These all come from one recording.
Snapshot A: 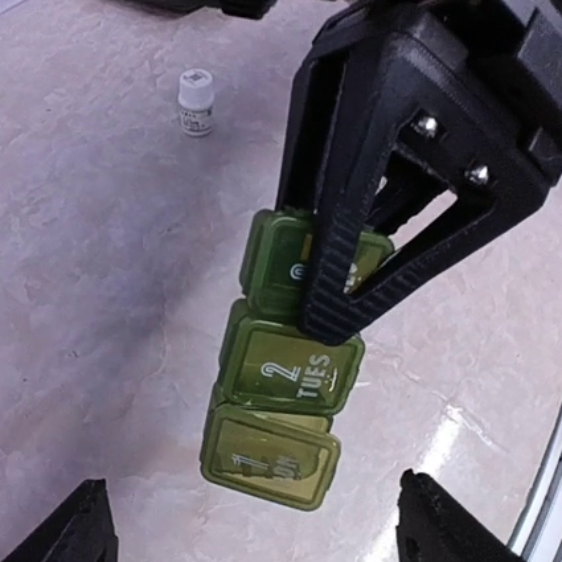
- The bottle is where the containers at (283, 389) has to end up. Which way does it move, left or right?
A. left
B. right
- A. left
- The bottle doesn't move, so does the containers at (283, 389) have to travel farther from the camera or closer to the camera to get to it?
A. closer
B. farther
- B. farther
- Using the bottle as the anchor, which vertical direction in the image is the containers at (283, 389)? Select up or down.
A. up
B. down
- B. down
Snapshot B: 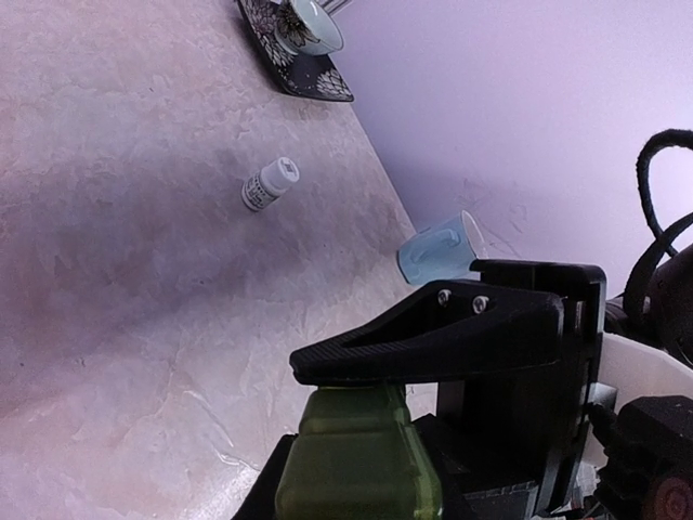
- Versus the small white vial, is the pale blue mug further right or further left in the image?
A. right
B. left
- A. right
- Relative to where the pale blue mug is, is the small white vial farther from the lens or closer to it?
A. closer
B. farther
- A. closer
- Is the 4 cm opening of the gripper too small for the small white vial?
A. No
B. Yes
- A. No
